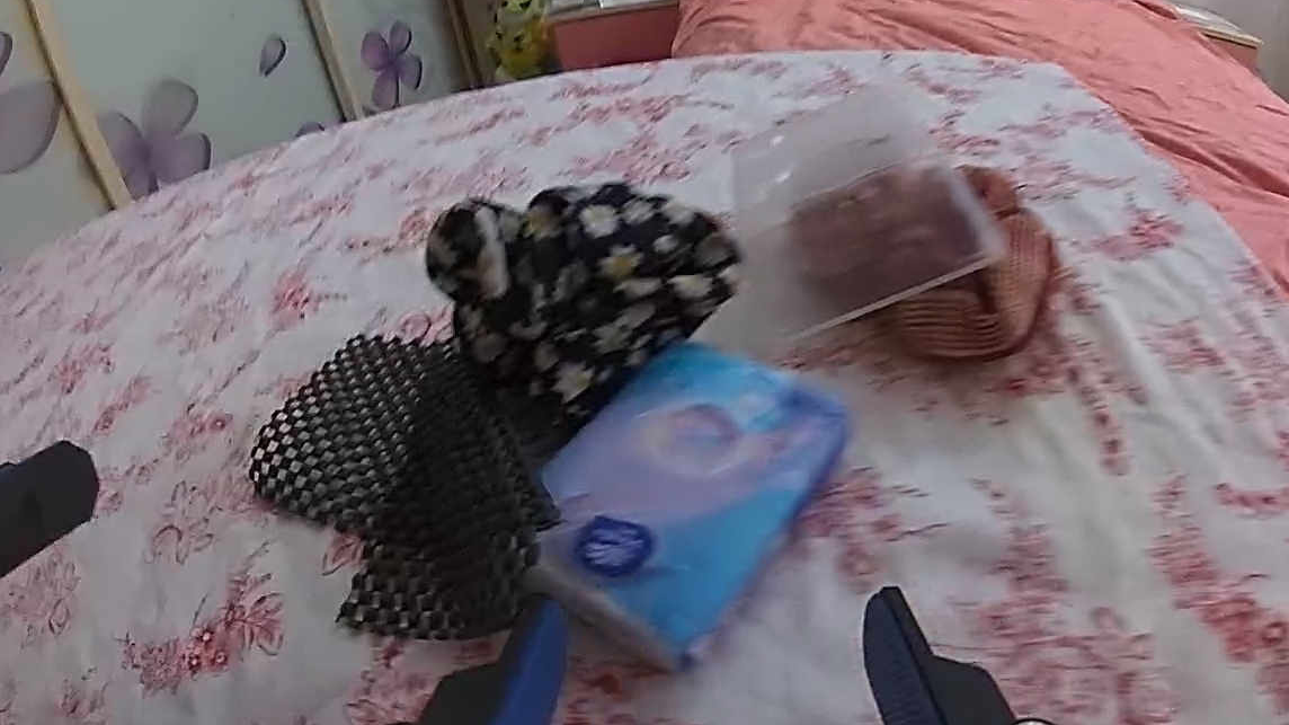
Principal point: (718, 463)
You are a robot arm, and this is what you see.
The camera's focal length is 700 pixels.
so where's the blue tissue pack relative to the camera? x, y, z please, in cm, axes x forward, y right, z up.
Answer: 14.8, -0.4, -0.9
